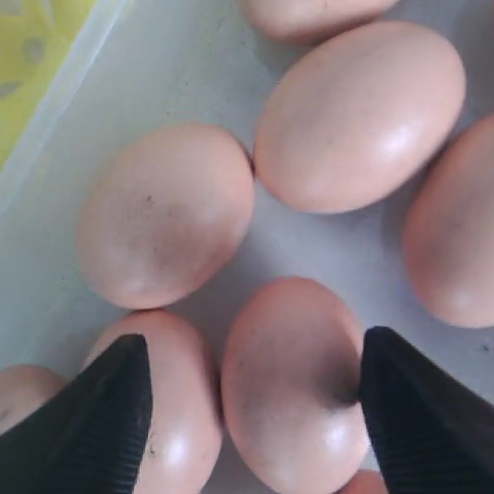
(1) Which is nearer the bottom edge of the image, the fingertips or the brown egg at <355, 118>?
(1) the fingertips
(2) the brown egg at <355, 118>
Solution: 1
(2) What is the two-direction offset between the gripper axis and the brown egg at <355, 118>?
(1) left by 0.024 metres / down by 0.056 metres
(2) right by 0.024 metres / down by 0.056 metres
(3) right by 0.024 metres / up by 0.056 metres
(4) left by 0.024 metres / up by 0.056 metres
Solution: 3
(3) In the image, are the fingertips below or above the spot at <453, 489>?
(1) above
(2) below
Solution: 1
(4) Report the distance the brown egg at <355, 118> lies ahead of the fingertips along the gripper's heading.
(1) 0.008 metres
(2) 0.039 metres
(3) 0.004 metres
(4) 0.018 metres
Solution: 4
